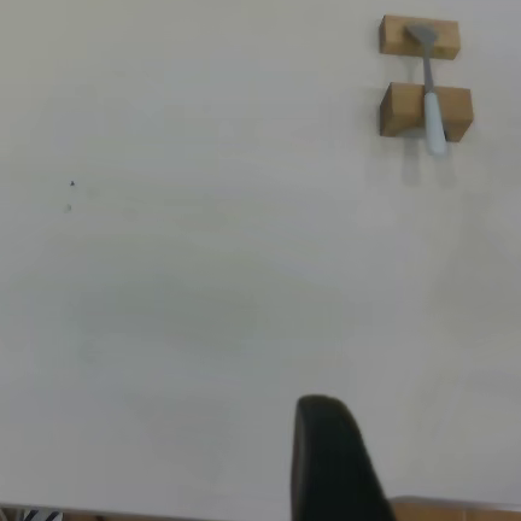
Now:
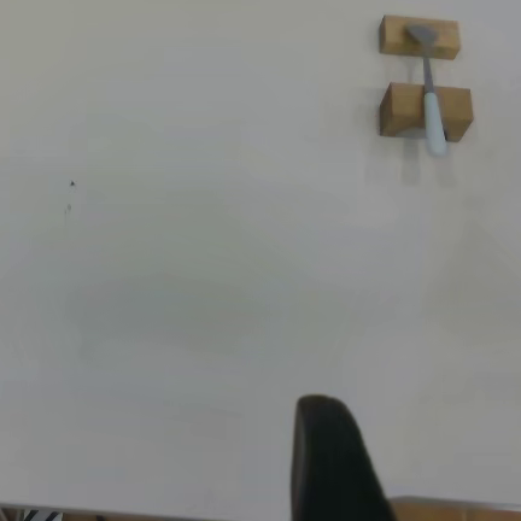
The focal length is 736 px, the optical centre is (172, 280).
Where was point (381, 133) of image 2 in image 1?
[381, 133]
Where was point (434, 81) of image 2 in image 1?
[434, 81]
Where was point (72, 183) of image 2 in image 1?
[72, 183]
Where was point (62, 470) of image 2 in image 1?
[61, 471]
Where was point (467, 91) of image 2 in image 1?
[467, 91]
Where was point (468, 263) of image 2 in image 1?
[468, 263]
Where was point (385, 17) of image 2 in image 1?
[385, 17]
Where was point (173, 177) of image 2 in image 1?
[172, 177]
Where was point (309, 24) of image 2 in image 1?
[309, 24]
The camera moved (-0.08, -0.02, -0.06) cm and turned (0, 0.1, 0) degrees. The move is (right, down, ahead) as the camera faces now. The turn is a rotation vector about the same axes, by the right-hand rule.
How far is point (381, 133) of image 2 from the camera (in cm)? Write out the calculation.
Match in image 1: (381, 133)
Lens distortion: small
Corrected for the turn = (381, 133) rotated by (0, -0.1, 0) degrees = (380, 133)
Parallax in x = 380 - 381 = -1 px, too small to triangulate
Estimated depth ≈ 59.7 cm
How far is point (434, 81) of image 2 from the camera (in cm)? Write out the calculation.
Match in image 1: (434, 81)
Lens distortion: small
Corrected for the turn = (434, 81) rotated by (0, -0.1, 0) degrees = (433, 81)
Parallax in x = 433 - 434 = -1 px, too small to triangulate
Estimated depth ≈ 62.6 cm
